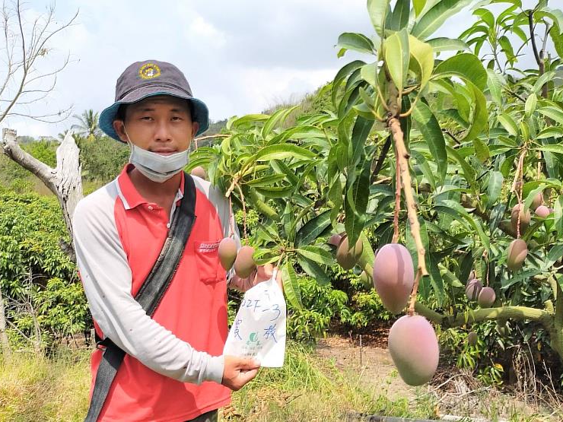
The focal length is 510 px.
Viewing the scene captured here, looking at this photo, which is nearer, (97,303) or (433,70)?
(433,70)

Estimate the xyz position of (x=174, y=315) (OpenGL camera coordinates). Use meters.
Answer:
(-0.27, -0.26, -1.29)

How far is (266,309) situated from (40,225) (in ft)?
17.1

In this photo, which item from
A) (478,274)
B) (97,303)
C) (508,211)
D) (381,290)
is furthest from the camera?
(478,274)

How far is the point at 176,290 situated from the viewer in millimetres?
1299

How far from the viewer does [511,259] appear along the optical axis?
51.1 inches

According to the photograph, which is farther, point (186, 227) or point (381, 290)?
point (186, 227)

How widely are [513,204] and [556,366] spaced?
344 centimetres

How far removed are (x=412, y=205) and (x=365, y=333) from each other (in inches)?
227

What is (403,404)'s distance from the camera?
11.3ft

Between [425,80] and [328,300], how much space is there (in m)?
4.73

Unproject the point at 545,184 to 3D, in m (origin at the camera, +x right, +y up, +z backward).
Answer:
(0.67, 0.07, -1.30)

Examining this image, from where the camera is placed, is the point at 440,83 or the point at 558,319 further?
the point at 558,319

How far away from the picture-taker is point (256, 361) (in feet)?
4.01

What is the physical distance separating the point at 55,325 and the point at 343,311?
2.86m

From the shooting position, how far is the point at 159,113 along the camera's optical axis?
1.29 metres

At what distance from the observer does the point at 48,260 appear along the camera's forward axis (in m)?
4.73

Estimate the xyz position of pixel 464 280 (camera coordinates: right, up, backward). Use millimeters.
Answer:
(574, -220, -1607)

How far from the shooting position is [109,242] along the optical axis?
1205 mm

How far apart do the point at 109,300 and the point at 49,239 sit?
163 inches

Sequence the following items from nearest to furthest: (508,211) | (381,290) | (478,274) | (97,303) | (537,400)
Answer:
(381,290), (97,303), (508,211), (478,274), (537,400)

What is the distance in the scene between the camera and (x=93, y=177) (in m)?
25.2

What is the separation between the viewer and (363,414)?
3210 mm
